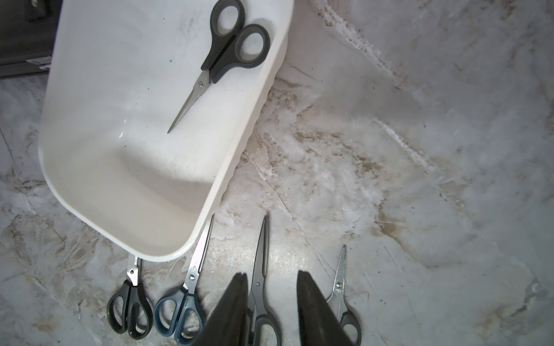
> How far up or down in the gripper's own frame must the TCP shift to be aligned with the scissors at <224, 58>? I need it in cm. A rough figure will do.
Up 10 cm.
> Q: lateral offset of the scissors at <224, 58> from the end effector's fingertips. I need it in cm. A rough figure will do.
Left 5 cm.
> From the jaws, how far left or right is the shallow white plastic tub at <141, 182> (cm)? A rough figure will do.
Left 16 cm.
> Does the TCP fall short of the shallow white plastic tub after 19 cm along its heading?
No.
